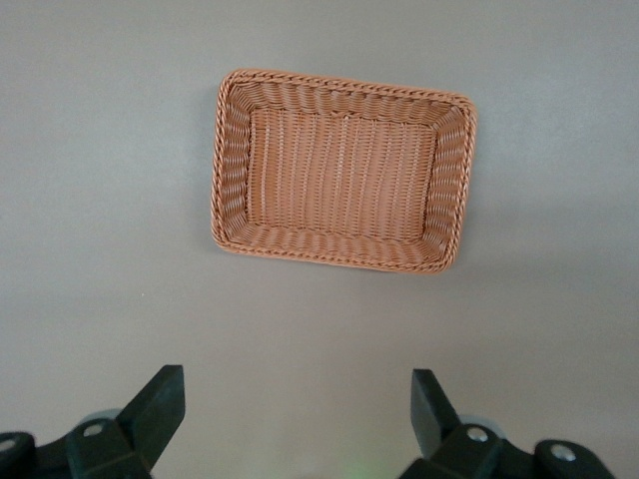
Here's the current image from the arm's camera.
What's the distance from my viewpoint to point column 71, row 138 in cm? 51.6
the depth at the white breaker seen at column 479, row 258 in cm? No white breaker in this image
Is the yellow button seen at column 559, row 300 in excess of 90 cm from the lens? No yellow button in this image
